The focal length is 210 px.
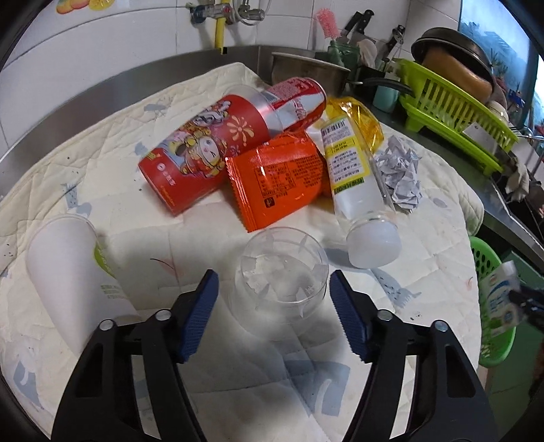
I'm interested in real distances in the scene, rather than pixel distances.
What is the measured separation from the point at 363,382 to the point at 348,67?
2.290 ft

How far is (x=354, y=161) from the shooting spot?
157 millimetres

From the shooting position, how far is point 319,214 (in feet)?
0.616

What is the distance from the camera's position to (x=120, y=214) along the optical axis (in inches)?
6.51

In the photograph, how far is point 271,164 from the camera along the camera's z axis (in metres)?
0.165

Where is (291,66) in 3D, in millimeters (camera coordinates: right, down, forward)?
(35, -315, 348)

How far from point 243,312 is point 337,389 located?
0.267 ft

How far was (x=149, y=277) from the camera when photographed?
0.132 meters

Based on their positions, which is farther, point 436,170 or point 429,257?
point 436,170

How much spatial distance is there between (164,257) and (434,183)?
1.182 ft

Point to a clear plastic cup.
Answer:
(281, 269)

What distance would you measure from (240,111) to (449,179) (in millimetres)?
353

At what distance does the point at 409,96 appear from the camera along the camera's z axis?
0.377 meters

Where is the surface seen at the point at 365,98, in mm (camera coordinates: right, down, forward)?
(289, -384, 539)

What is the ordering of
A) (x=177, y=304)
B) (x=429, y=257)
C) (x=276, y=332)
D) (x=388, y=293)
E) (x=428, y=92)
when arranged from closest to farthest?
1. (x=177, y=304)
2. (x=276, y=332)
3. (x=388, y=293)
4. (x=429, y=257)
5. (x=428, y=92)

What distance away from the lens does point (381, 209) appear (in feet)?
0.438

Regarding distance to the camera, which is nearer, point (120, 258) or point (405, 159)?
point (120, 258)

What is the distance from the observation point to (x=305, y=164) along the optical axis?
181mm
